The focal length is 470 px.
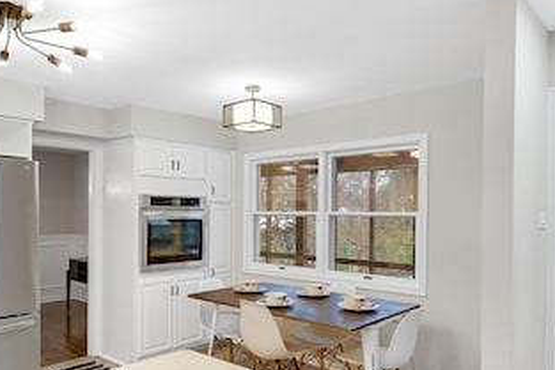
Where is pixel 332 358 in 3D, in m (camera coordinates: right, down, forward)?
(0.47, 1.52, 4.03)

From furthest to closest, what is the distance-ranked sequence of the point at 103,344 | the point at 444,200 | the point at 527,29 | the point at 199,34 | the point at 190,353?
the point at 103,344, the point at 444,200, the point at 199,34, the point at 527,29, the point at 190,353

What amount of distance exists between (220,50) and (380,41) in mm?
943

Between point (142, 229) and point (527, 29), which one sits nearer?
point (527, 29)

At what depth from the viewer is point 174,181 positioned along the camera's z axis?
454 cm

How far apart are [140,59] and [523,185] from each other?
2.31 metres

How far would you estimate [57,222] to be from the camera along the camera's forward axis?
7144 mm

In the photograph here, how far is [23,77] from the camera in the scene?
3.37 m

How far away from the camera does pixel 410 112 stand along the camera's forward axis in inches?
153

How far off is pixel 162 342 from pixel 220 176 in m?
1.79

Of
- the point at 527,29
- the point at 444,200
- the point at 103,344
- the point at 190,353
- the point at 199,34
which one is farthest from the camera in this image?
the point at 103,344

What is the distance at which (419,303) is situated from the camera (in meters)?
3.74

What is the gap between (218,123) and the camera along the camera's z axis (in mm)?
5008

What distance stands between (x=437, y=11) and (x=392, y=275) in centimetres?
229

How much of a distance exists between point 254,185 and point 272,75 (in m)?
1.81

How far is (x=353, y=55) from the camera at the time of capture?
3.07 meters

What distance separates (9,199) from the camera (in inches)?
121

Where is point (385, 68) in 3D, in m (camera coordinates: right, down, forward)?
(0.73, -0.78, 3.33)

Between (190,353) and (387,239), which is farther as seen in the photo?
(387,239)

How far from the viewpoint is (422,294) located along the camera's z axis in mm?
3723

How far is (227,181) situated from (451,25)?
9.92 ft

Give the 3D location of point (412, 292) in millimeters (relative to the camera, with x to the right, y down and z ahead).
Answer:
(1073, 878, 3781)

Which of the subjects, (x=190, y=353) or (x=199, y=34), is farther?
(x=199, y=34)
